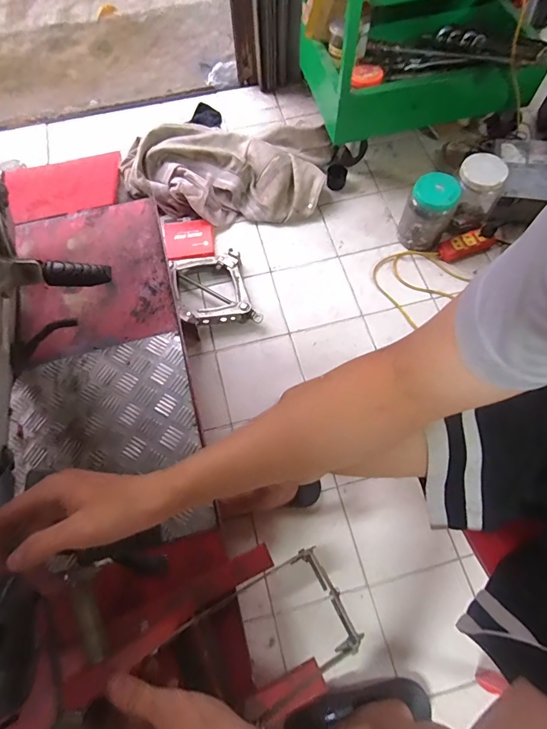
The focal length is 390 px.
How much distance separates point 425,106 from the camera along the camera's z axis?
1.044 m

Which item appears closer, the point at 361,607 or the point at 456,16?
the point at 361,607

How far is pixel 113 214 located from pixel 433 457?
2.963 ft

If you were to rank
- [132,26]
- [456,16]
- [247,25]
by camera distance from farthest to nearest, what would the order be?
[132,26] > [247,25] > [456,16]

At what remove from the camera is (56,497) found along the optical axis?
0.304m

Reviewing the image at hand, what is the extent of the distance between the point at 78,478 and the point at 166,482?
70 millimetres

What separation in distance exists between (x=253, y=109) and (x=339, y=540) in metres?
1.349

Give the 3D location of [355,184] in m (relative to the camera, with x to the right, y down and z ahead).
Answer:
(0.248, -0.546, 1.200)

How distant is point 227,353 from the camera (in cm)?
100.0

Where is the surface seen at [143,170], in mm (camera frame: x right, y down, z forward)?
(-367, -548, 1114)

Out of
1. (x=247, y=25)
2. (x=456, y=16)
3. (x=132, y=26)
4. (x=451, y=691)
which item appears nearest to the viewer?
(x=451, y=691)

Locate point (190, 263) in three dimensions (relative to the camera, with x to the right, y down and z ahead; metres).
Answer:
(-0.224, -0.271, 1.062)

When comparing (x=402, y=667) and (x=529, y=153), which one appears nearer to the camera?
(x=402, y=667)

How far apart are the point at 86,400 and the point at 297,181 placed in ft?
2.702

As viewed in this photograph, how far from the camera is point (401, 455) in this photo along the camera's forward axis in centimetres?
40.1

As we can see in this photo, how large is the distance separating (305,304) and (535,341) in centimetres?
83.6

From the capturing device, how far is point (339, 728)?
642 mm

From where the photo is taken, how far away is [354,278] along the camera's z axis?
42.04 inches

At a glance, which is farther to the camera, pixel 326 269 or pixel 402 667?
pixel 326 269

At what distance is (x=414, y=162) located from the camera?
3.988 feet

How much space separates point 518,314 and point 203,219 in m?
1.045

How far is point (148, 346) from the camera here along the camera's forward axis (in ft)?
2.697

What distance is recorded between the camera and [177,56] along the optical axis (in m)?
1.510
